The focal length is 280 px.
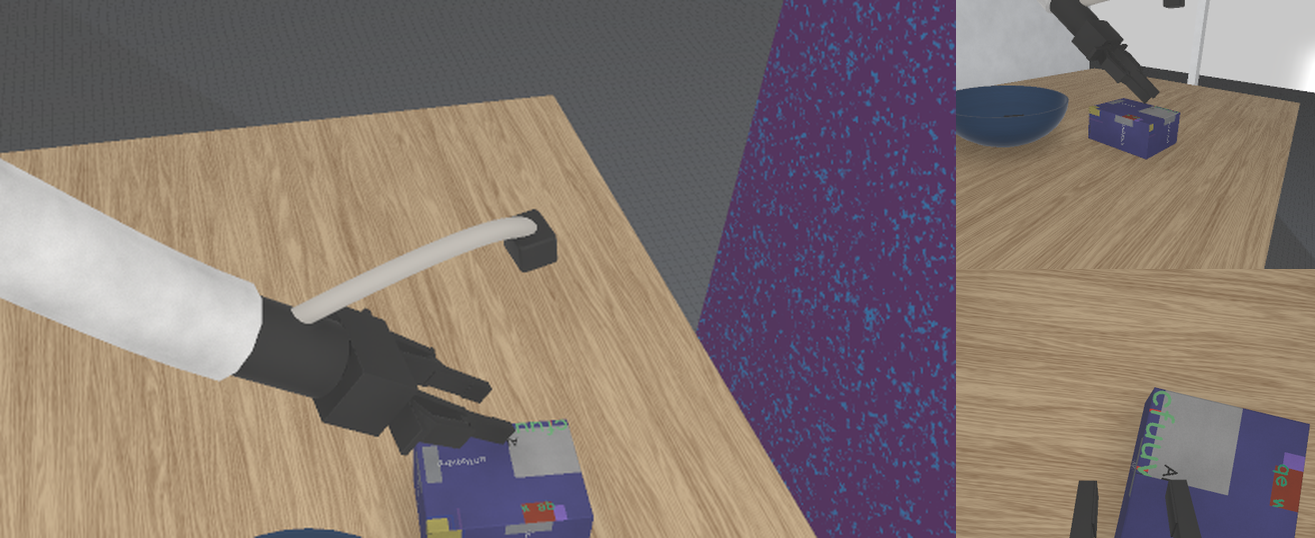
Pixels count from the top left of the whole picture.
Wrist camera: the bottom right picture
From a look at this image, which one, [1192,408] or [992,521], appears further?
[992,521]

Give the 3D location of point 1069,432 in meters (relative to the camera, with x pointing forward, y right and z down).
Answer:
(0.204, -0.049, 0.022)

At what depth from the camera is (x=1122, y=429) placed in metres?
0.207

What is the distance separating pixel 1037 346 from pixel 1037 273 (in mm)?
62

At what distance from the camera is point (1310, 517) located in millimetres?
206

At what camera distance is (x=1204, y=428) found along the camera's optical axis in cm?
15.6

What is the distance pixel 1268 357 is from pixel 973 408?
230mm

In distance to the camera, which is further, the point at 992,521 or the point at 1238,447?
the point at 992,521

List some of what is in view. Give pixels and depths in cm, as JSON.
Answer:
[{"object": "box", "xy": [1227, 494], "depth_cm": 15.1}]

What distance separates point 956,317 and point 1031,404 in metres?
0.093

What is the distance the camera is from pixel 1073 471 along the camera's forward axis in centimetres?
19.9

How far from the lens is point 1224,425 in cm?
15.7

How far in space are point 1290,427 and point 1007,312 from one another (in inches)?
8.41

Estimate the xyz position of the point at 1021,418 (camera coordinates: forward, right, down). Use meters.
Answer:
(0.203, -0.085, 0.011)

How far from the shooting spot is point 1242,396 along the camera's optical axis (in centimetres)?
21.8

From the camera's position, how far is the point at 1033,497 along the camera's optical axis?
0.194m

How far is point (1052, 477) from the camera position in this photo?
197mm
